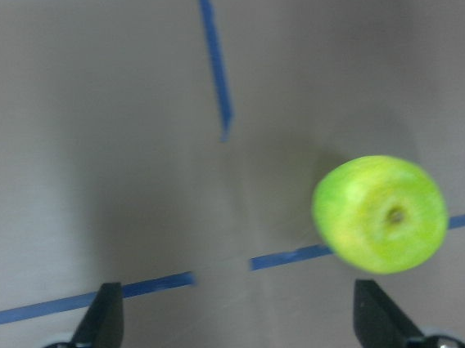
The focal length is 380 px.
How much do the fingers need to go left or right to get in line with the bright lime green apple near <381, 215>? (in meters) right: 0.099 m
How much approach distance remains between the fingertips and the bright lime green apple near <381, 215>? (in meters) 0.086 m
